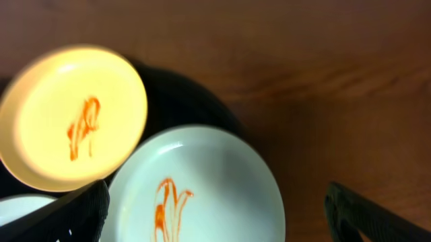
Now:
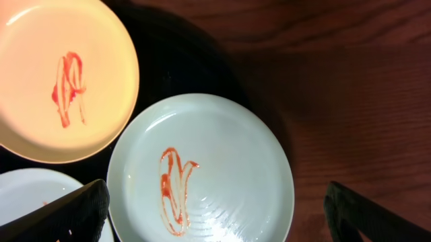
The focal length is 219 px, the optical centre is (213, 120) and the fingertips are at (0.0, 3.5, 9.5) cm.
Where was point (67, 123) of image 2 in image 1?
[75, 156]
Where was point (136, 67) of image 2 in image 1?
[145, 108]
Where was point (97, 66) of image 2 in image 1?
[112, 108]
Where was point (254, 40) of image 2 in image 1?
[243, 92]
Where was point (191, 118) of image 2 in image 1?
[190, 150]
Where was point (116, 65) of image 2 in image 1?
[128, 107]
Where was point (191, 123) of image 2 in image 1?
[190, 155]
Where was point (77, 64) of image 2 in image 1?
[95, 107]
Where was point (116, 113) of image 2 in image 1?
[120, 148]
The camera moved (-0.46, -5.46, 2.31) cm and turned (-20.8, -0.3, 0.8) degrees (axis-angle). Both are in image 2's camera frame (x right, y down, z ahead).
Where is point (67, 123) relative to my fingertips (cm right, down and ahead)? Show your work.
In image 1: (75, 156)
Lens distortion: small
Without the rotation = (75, 156) rotated by (20.8, 0.3, -0.8) degrees = (76, 78)
Shift in y = 78 − 123 = -45 px
Pixels from centre = 78 − 120 = -42 px
Depth = (focal length × move down − pixels from centre × move ahead) ÷ shift = (219 × (-5.46) − (-42) × 2.31) ÷ (-45) = (-1195.74 − (-97.02)) ÷ (-45) = -1098.72 ÷ (-45) = 24.4 cm
Right of the camera = (x − centre x) × depth ÷ focal length = (67 − 213) × 24.4 ÷ 219 = -16.3 cm
Down from the camera = (y − centre y) × depth ÷ focal length = (123 − 120) × 24.4 ÷ 219 = 0.3 cm
Offset = (right, down, depth) − fingertips = (-16.3, 0.3, 24.4) − (0.0, 3.5, 9.5) = (-16.3, -3.2, 14.9) cm
Between the fingers? no
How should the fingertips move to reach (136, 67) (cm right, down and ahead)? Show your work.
In image 1: (145, 108)
Lens distortion: small
Without the rotation = (145, 108) rotated by (20.8, 0.3, -0.8) degrees = (139, 24)
Shift in y = 24 − 67 = -43 px
Pixels from centre = 24 − 120 = -96 px
Depth = (focal length × move down − pixels from centre × move ahead) ÷ shift = (219 × (-5.46) − (-96) × 2.31) ÷ (-43) = (-1195.74 − (-221.76)) ÷ (-43) = -973.98 ÷ (-43) = 22.7 cm
Right of the camera = (x − centre x) × depth ÷ focal length = (136 − 213) × 22.7 ÷ 219 = -8.0 cm
Down from the camera = (y − centre y) × depth ÷ focal length = (67 − 120) × 22.7 ÷ 219 = -5.5 cm
Offset = (right, down, depth) − fingertips = (-8.0, -5.5, 22.7) − (0.0, 3.5, 9.5) = (-8.0, -9.0, 13.2) cm
Between the fingers? no
